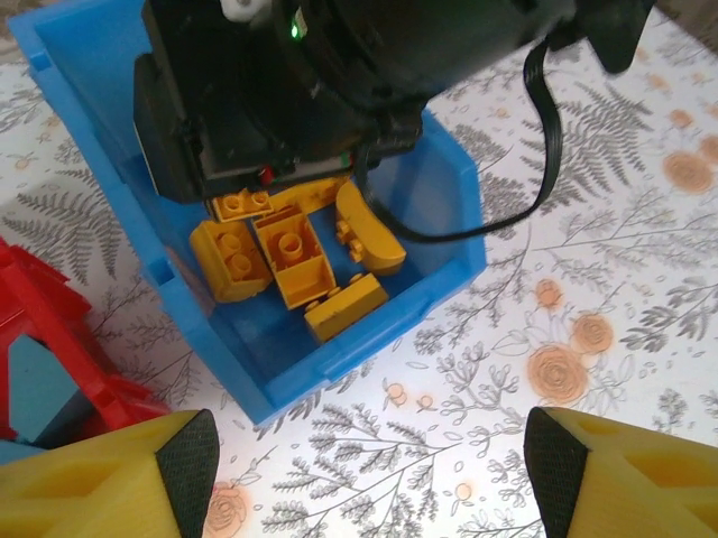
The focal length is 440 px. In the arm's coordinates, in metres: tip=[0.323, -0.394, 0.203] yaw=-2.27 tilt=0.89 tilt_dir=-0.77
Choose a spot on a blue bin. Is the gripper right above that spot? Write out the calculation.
Blue bin: at (81, 45)
Where the gripper would land: (344, 458)
Offset right in the image ≈ -0.152 m
Offset up in the image ≈ 0.210 m
Image right, in the arm's axes = (cos(yaw), sin(yaw)) = (cos(-2.27), sin(-2.27)) = (-0.644, -0.765)
Image up, in the arm's axes = (-sin(yaw), cos(yaw)) = (0.765, -0.644)
Move = offset right * image right + offset up * image up = -0.152 * (-0.644, -0.765) + 0.210 * (0.765, -0.644) = (0.259, -0.019) m
New position = tip + move = (0.323, -0.394) + (0.259, -0.019) = (0.582, -0.413) m
Length of the move = sqrt(0.259^2 + (-0.019)^2) = 0.260 m
Lined up (within 0.02 m)? 0.260 >= 0.02, so no
